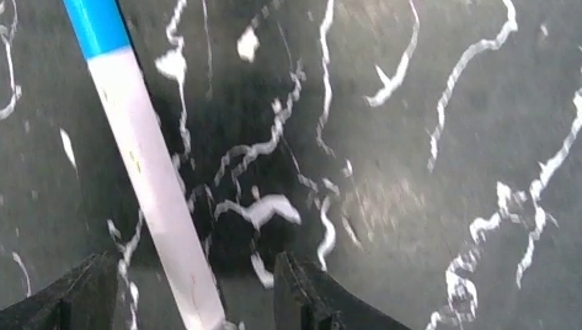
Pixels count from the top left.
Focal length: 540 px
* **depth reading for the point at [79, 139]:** 5.8 inches
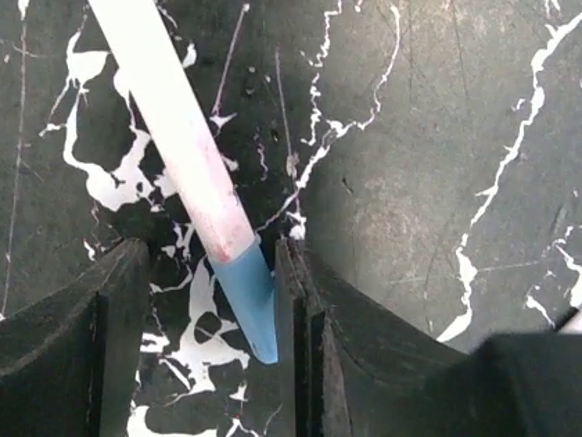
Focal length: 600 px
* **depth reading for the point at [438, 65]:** 5.4 inches
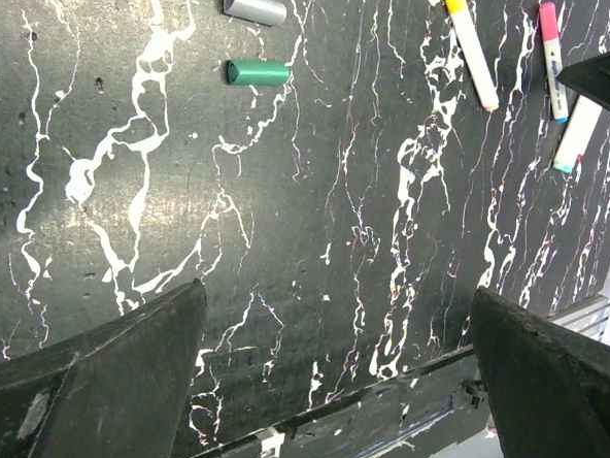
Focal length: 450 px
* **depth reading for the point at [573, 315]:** 25.1 inches
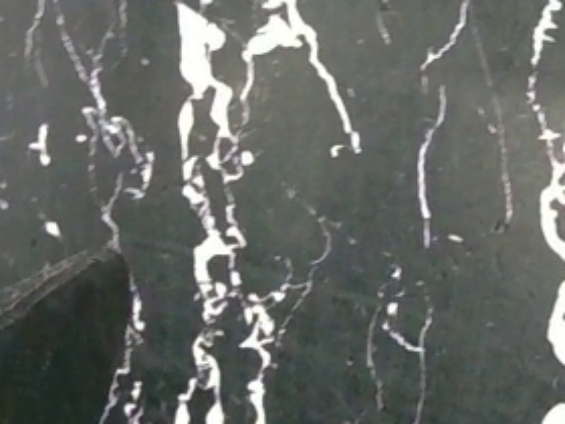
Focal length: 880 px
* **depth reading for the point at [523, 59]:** 10.0 inches
